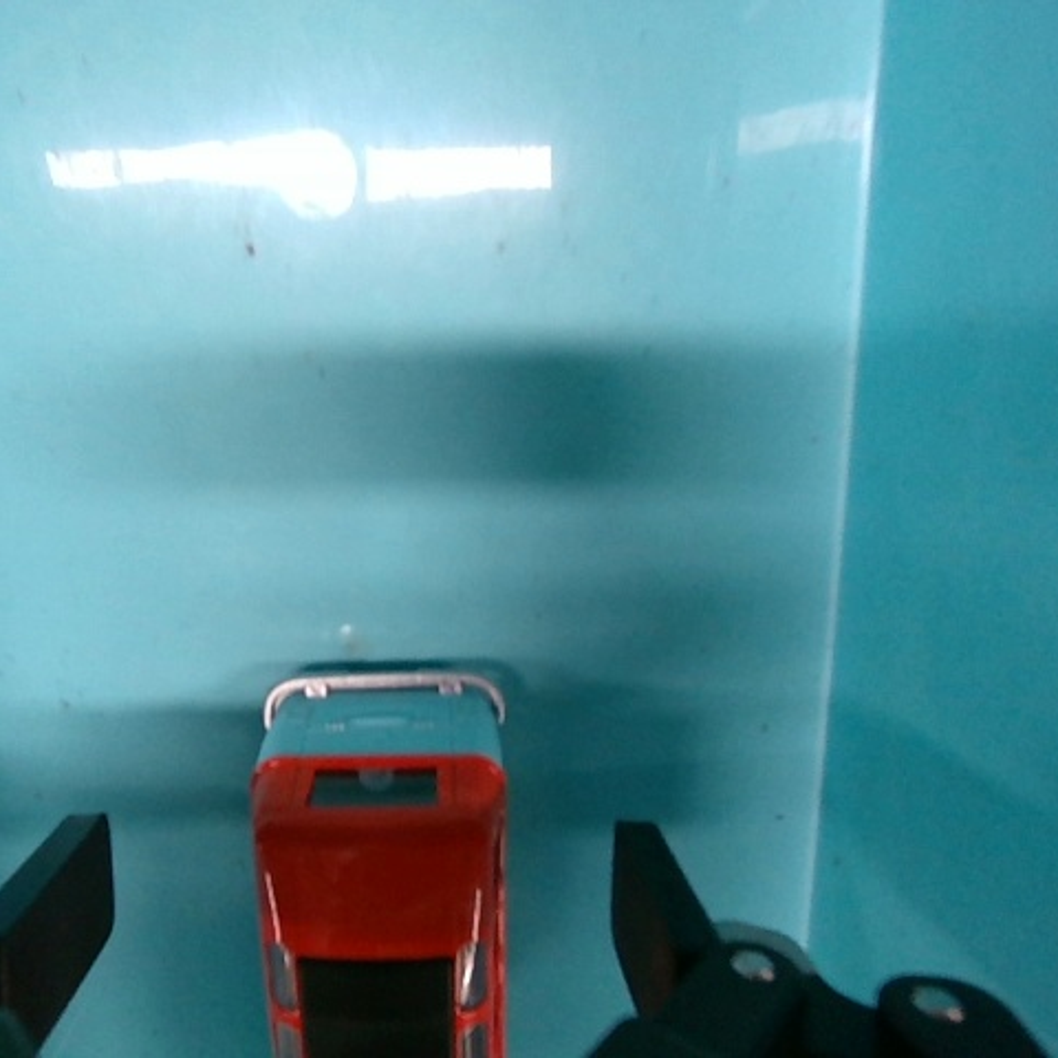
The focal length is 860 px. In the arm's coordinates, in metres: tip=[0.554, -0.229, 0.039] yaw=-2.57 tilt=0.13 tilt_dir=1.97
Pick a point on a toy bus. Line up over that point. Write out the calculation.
Toy bus: pixel (380, 772)
Spot straight below the gripper: (370, 843)
Offset right in the picture: about 0.003 m
Offset up in the picture: about 0.015 m
Picture right, in the arm's axes = (cos(yaw), sin(yaw)) = (cos(-2.57), sin(-2.57)) = (-0.841, -0.541)
Picture up, in the arm's axes = (-sin(yaw), cos(yaw)) = (0.541, -0.841)
Move = offset right * picture right + offset up * picture up = 0.003 * (-0.841, -0.541) + 0.015 * (0.541, -0.841) = (0.006, -0.014) m
New position = tip + move = (0.554, -0.229) + (0.006, -0.014) = (0.560, -0.243) m
Length of the move = sqrt(0.006^2 + (-0.014)^2) = 0.015 m
Already lined up (within 0.02 m)? 0.015 < 0.02, so yes
